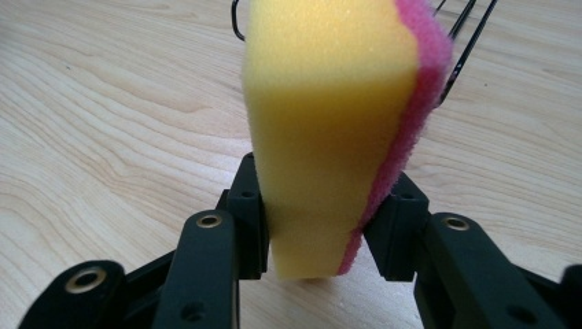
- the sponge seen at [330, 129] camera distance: 0.05 meters
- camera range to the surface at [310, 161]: 0.06 meters
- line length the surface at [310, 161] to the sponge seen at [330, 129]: 0.01 meters
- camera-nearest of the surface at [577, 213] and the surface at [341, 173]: the surface at [341, 173]
